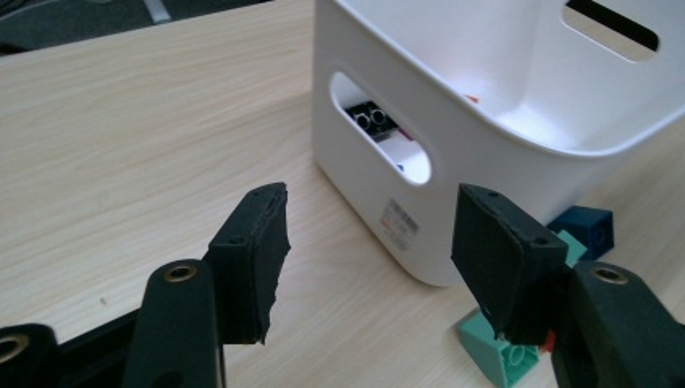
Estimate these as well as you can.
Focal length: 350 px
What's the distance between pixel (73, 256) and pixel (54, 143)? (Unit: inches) Best guess: 4.5 inches.
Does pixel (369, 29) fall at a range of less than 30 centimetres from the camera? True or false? True.
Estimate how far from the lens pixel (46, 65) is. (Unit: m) Somewhere near 0.336 metres.
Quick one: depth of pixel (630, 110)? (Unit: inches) Its depth is about 11.6 inches.
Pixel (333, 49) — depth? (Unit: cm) It's roughly 19.3 centimetres from the lens.
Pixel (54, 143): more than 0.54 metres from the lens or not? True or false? False.
